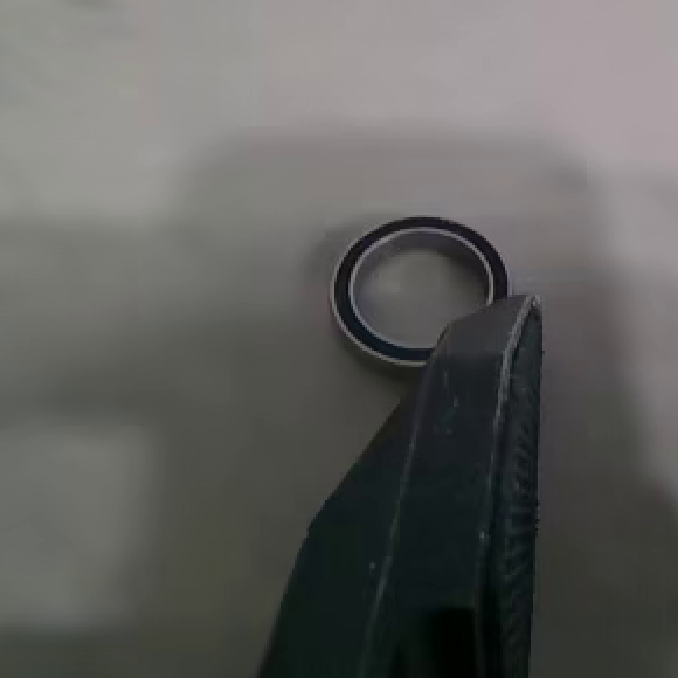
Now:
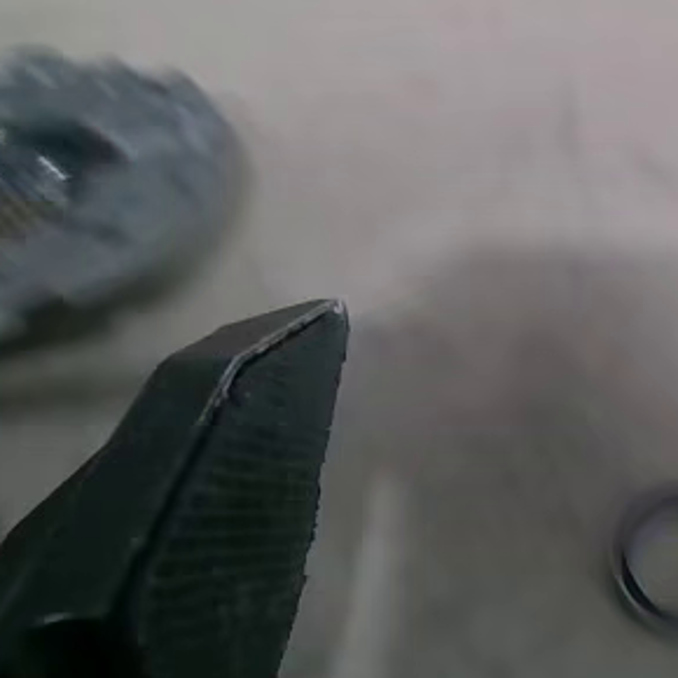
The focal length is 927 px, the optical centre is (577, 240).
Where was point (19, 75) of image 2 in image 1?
out of view
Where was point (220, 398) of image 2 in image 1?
on the gripper
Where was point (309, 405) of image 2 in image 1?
on the gripper
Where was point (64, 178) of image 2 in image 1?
out of view
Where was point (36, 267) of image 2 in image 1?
out of view
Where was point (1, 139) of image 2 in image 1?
out of view
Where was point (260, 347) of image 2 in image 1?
on the gripper
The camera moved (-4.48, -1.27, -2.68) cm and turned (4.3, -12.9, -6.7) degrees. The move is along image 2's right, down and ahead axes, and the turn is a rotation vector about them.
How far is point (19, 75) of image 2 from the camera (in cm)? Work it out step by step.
Same point in image 1: out of view, so can't triangulate
Estimated depth ~ 17.1 cm
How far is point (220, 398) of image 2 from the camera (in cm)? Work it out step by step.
Same point in image 1: it moves with the camera, so can't triangulate
Estimated depth ~ 7.1 cm
